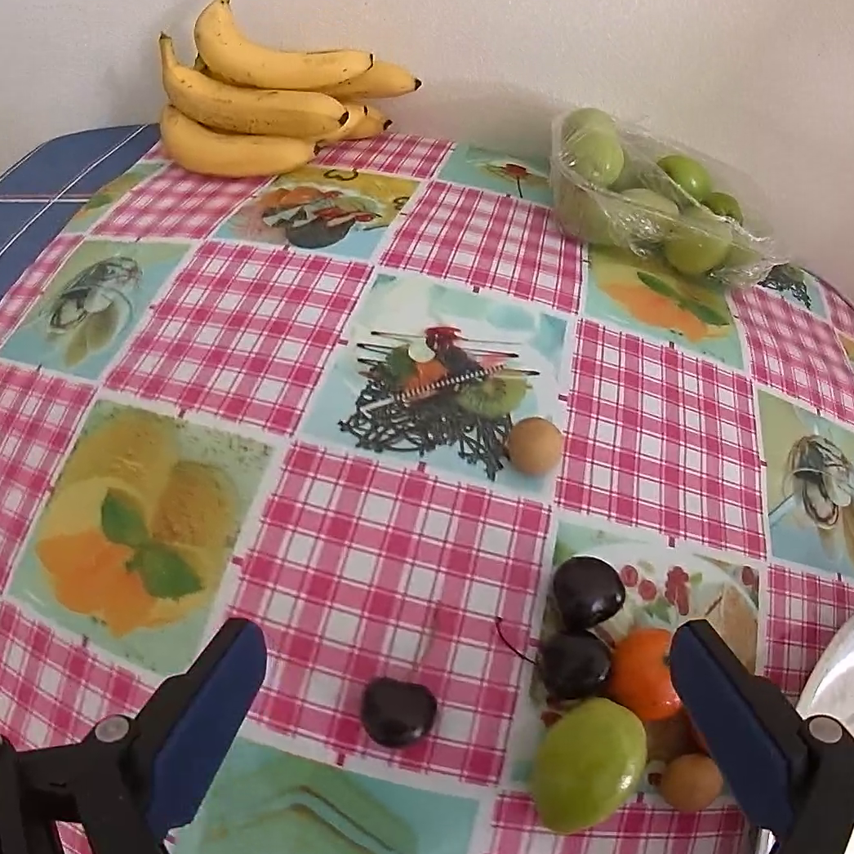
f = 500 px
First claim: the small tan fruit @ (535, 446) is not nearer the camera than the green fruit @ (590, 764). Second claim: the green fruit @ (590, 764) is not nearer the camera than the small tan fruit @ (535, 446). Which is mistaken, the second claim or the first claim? the second claim
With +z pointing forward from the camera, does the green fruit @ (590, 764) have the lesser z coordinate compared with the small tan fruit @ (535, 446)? yes
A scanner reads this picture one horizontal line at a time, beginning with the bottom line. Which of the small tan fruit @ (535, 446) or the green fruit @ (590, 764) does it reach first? the green fruit
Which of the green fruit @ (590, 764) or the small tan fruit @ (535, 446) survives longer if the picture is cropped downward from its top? the green fruit
